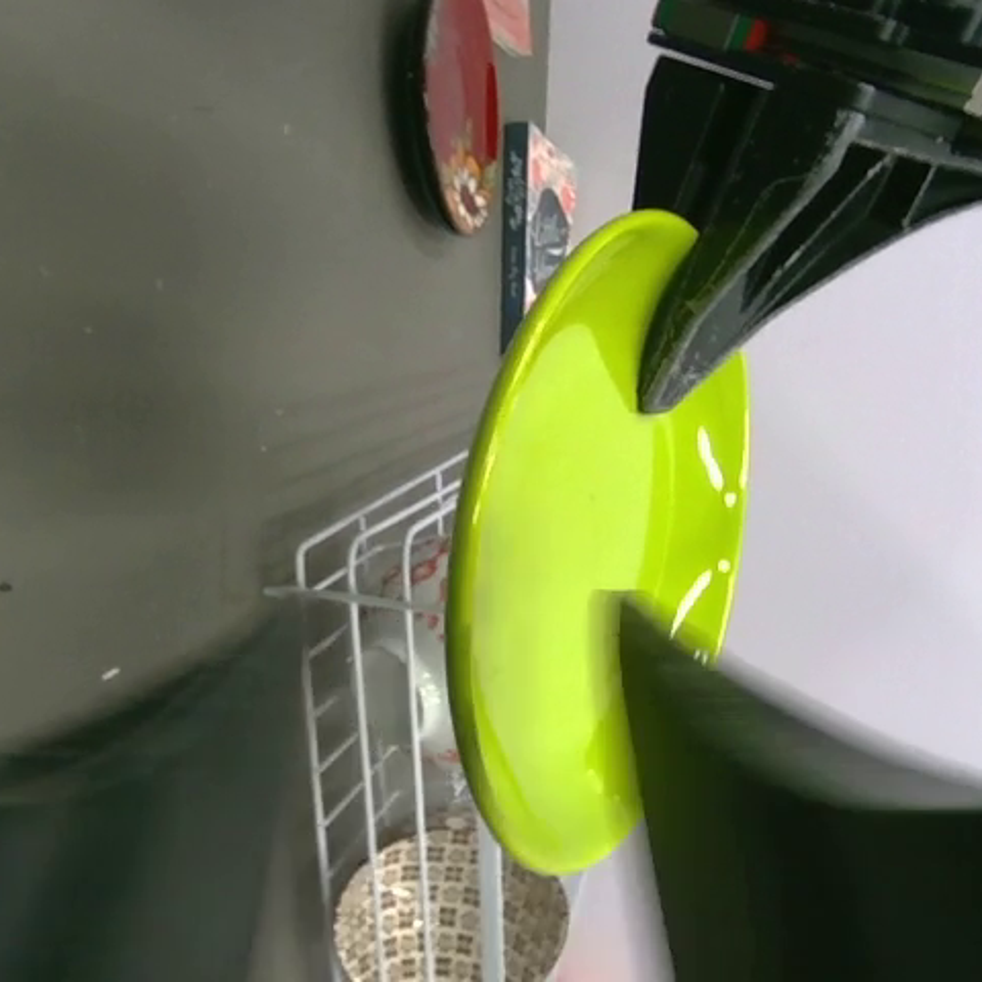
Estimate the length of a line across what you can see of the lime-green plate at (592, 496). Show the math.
True span ≈ 14.1 cm
Opposite edges: (547, 872), (646, 210)
Span in the image = √((646 − 547)² + (872 − 210)²) = 669 px
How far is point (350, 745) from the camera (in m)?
0.455
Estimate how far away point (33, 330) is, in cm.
24.6
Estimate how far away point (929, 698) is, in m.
0.728
